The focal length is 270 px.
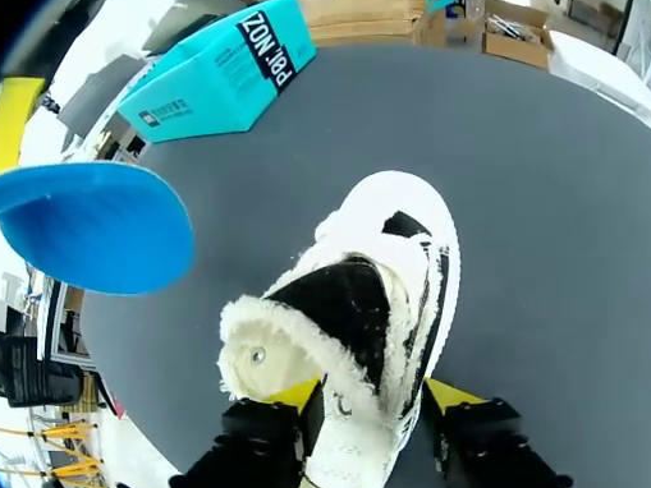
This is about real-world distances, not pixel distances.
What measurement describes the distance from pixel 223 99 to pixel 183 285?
0.775 feet

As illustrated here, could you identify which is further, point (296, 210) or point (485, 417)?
point (296, 210)

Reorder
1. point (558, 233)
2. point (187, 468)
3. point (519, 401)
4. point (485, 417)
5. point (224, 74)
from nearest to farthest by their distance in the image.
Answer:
1. point (485, 417)
2. point (519, 401)
3. point (558, 233)
4. point (187, 468)
5. point (224, 74)

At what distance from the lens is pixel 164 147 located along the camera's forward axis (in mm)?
463

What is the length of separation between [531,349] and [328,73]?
44.4cm

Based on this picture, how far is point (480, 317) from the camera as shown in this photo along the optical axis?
0.17 metres

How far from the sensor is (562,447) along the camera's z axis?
0.10 m

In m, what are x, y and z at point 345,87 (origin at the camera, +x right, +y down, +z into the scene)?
(0.020, -0.222, 0.333)

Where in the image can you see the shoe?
(371, 297)

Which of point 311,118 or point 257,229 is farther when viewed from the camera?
point 311,118

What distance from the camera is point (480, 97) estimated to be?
0.849ft

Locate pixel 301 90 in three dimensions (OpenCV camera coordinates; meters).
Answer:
(-0.046, -0.238, 0.365)

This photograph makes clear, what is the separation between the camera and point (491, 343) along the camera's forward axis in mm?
159

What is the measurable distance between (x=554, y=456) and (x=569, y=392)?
0.185 feet

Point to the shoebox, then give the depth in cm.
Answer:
(218,72), 26.6 cm

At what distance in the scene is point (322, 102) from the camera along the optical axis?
1.085ft

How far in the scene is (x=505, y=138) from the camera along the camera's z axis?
224mm

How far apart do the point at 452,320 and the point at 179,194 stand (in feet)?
1.26

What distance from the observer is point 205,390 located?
8.68 inches
